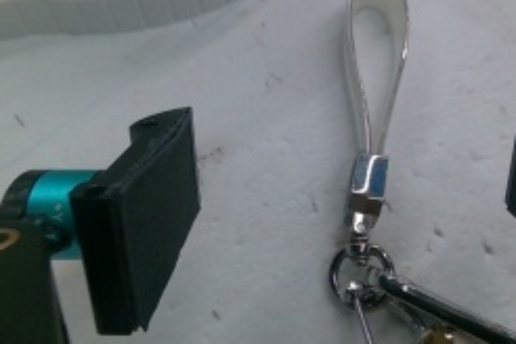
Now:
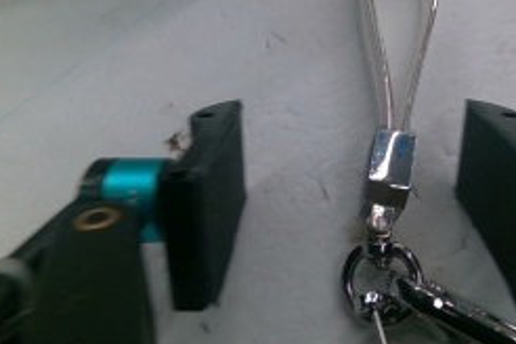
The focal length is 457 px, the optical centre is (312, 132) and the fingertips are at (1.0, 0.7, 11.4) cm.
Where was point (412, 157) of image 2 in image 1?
[385, 175]
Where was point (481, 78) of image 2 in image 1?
[443, 114]
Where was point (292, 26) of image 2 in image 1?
[287, 68]
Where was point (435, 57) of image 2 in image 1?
[405, 96]
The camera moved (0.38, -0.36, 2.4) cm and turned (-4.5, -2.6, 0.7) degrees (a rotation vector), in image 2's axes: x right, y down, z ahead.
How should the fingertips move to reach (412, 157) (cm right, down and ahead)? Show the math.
Match in image 1: (385, 175)
Lens distortion: small
Corrected for the turn = (385, 175) rotated by (4.5, 2.6, -0.7) degrees = (406, 138)
Parallax in y = 138 - 157 = -19 px
Pixels from centre = 138 - 132 = 6 px
Depth = (focal length * move down - pixels from centre * move ahead) / parallax = (457 * (-0.36) - 6 * 2.4) / (-19) = (-164.52 - 14.4) / (-19) = -178.92 / (-19) = 9.4 cm
Right of the camera = (x - centre x) * depth / focal length = (412 - 312) * 9.4 / 457 = 2.1 cm
Down from the camera = (y - centre y) * depth / focal length = (157 - 132) * 9.4 / 457 = 0.5 cm
Offset = (right, down, depth) - fingertips = (2.1, 0.5, 9.4) - (1.0, 0.7, 11.4) = (1.1, -0.2, -2.0) cm
Between the fingers? yes
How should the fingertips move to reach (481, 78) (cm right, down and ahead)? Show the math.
Match in image 1: (443, 114)
Lens distortion: small
Corrected for the turn = (443, 114) rotated by (4.5, 2.6, -0.7) degrees = (466, 76)
Parallax in x = 466 - 481 = -15 px
Pixels from centre = 466 - 312 = 154 px
Depth = (focal length * move right - pixels from centre * move ahead) / parallax = (457 * 0.38 - 154 * 2.4) / (-15) = (173.66 - 369.6) / (-15) = -195.94 / (-15) = 13.1 cm
Right of the camera = (x - centre x) * depth / focal length = (481 - 312) * 13.1 / 457 = 4.8 cm
Down from the camera = (y - centre y) * depth / focal length = (78 - 132) * 13.1 / 457 = -1.5 cm
Offset = (right, down, depth) - fingertips = (4.8, -1.5, 13.1) - (1.0, 0.7, 11.4) = (3.8, -2.2, 1.7) cm
Between the fingers? no
